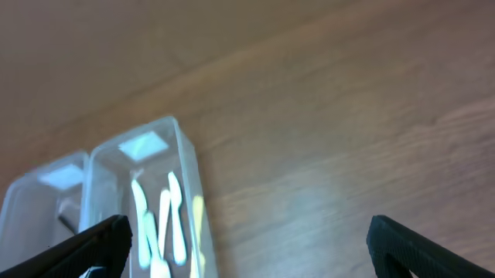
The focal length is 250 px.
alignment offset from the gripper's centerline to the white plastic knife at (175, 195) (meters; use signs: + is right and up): (-0.136, -0.231)
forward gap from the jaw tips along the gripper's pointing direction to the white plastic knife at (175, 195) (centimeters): 32.0
